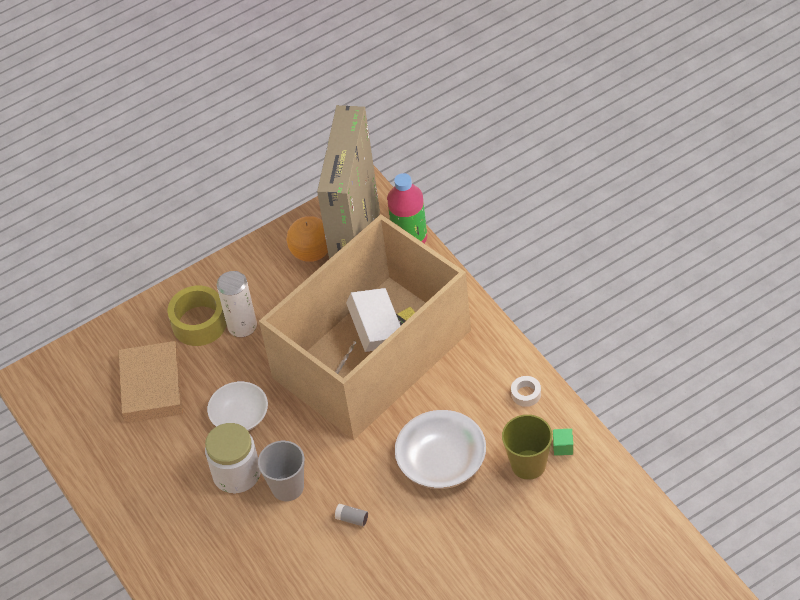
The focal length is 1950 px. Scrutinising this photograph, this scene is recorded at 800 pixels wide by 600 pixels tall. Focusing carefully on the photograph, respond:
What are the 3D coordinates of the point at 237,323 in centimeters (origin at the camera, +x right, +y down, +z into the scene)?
(-28.7, 4.1, 344.0)

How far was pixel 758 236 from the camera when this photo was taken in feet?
15.316

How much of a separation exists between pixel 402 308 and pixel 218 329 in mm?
330

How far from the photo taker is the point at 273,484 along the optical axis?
321.2 cm

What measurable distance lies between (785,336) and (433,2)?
4.601ft

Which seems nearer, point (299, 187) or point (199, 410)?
point (199, 410)

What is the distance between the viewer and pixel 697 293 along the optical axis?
4.582 metres

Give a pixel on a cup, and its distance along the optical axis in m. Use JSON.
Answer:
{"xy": [527, 445], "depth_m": 3.274}

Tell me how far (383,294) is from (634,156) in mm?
1647

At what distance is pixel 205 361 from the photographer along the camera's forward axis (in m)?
3.454

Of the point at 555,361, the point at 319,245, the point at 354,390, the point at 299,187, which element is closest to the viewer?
the point at 354,390

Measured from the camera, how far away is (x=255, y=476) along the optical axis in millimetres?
3274

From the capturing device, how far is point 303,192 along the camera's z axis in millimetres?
4868

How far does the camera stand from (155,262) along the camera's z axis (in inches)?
187.92

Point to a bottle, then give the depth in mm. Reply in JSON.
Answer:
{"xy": [407, 207], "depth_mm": 3472}

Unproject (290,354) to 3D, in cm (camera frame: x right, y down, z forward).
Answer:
(-18.4, 9.2, 328.0)

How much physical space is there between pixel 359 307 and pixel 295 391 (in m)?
0.191

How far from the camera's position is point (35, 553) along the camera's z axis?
4307mm

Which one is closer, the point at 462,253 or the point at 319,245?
the point at 319,245
